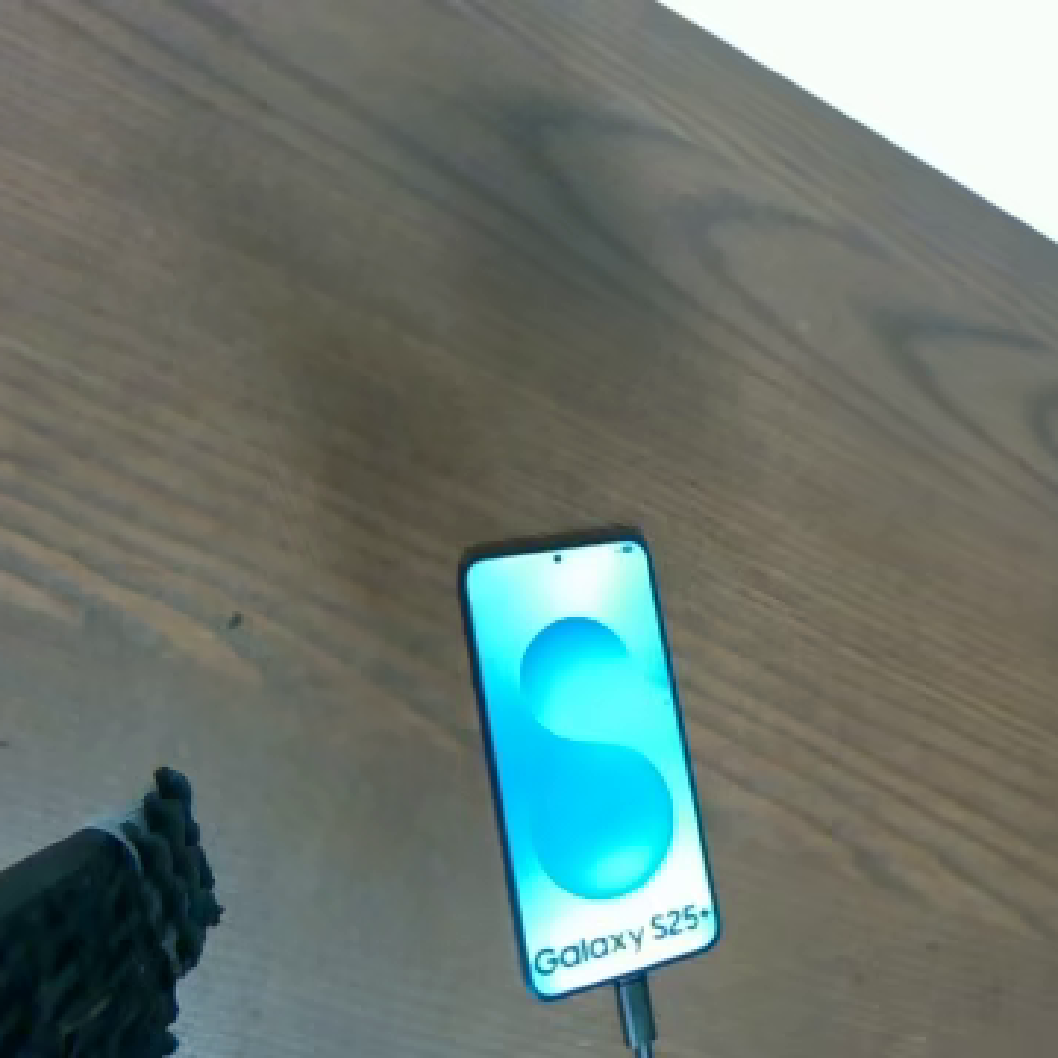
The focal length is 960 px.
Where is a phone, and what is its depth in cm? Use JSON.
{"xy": [568, 645], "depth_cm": 35.4}
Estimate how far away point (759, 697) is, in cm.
39.0
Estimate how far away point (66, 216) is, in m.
0.327
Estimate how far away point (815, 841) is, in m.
0.386
